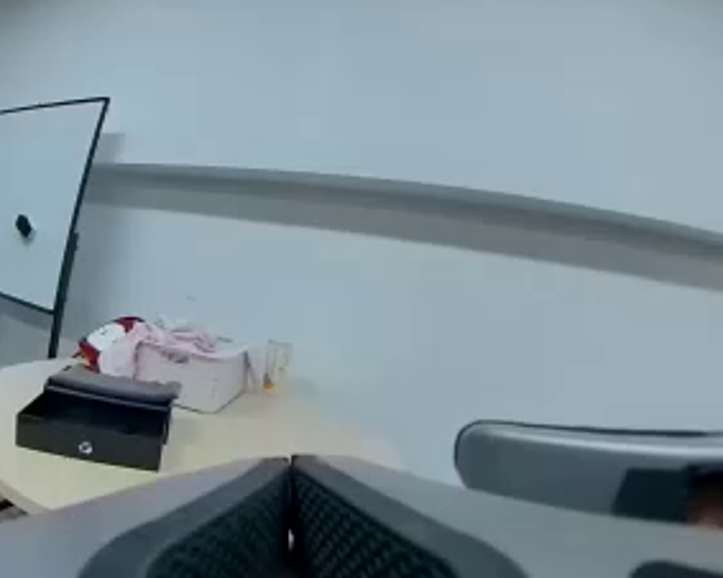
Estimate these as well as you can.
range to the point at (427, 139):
1173 millimeters
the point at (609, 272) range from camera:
1190 millimeters
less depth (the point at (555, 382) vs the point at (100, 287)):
The point at (555, 382)
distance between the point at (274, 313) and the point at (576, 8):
1547 millimeters
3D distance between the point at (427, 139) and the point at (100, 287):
1432 millimeters
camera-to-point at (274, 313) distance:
1321 millimeters
